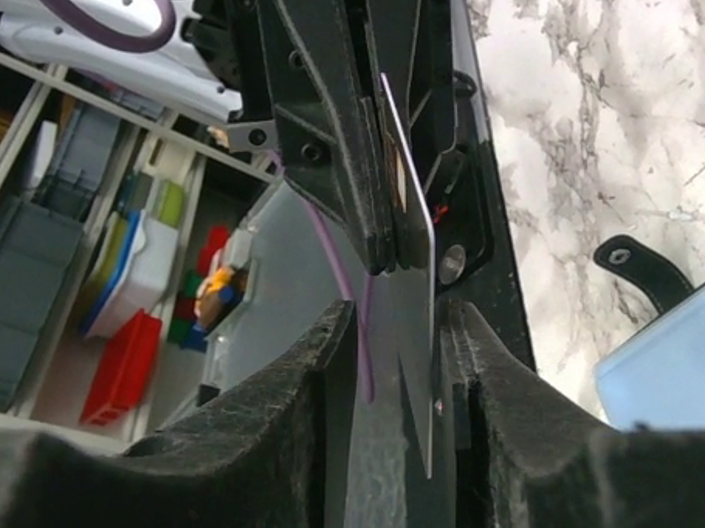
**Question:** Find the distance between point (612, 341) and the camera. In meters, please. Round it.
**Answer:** 0.3 metres.

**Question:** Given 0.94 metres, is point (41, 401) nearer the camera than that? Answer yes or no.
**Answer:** No.

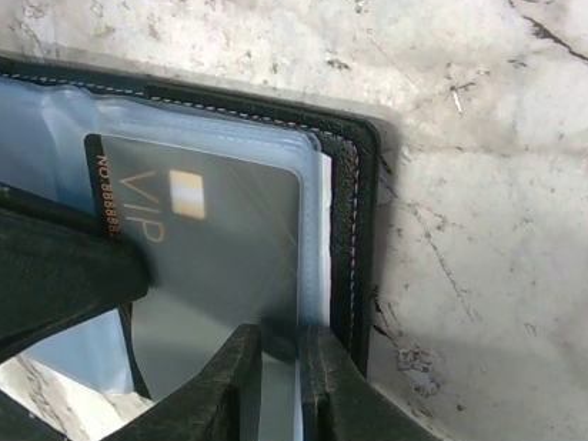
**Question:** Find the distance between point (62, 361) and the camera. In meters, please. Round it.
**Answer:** 0.2 metres.

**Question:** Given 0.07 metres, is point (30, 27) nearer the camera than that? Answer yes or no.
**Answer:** No.

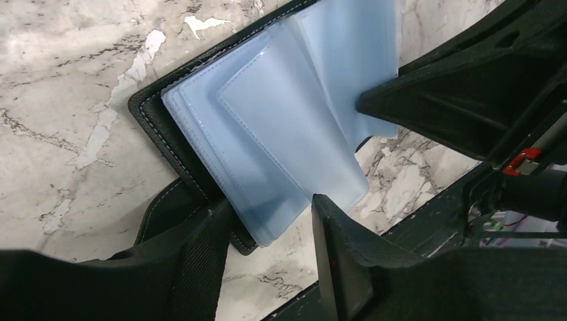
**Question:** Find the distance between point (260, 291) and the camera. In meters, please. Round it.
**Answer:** 0.2 metres.

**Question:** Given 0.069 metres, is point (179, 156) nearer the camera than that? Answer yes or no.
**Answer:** No.

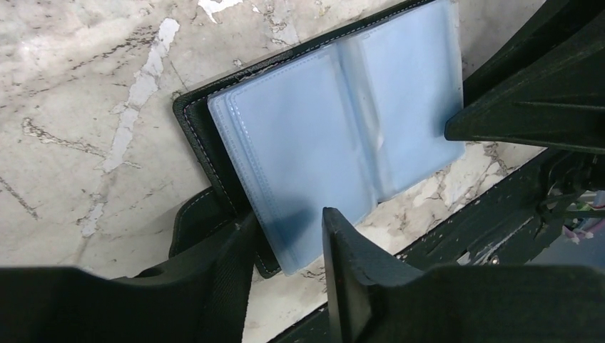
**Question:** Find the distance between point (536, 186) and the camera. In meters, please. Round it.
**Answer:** 0.3 metres.

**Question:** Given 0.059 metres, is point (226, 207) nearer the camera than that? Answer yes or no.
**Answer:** No.

